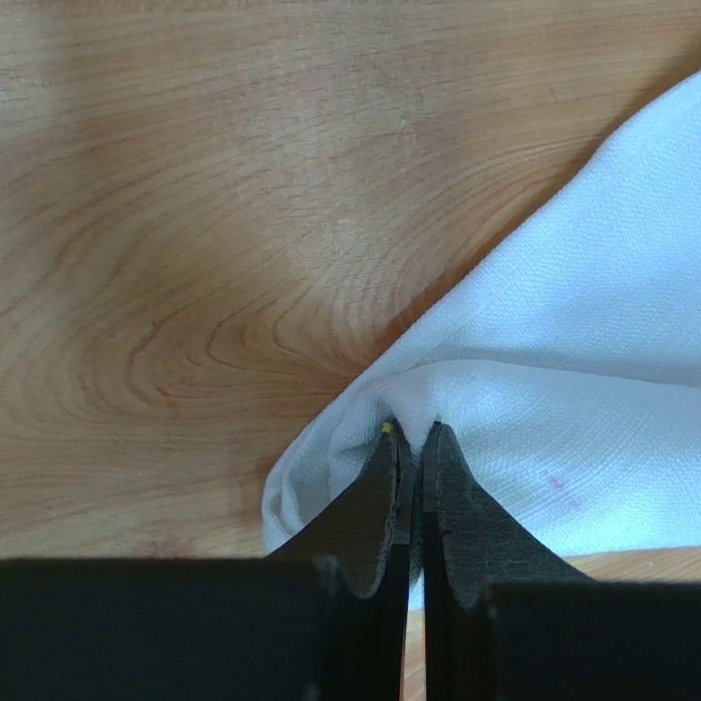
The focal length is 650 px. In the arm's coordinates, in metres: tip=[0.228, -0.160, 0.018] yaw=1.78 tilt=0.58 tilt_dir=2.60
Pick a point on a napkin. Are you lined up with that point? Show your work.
Napkin: at (676, 291)
Going straight down, the gripper lands at: (396, 410)
Gap right in the image ~ 0.080 m
Gap up in the image ~ 0.022 m
Image right, in the arm's axes = (cos(yaw), sin(yaw)) = (cos(1.78), sin(1.78)) = (-0.208, 0.978)
Image up, in the arm's axes = (-sin(yaw), cos(yaw)) = (-0.978, -0.208)
Move = gap right * image right + gap up * image up = 0.080 * (-0.208, 0.978) + 0.022 * (-0.978, -0.208) = (-0.038, 0.074) m
New position = tip + move = (0.228, -0.160) + (-0.038, 0.074) = (0.190, -0.086) m
Distance to move = sqrt((-0.038)**2 + 0.074**2) = 0.083 m
Lined up (within 0.02 m)? 0.083 >= 0.02, so no
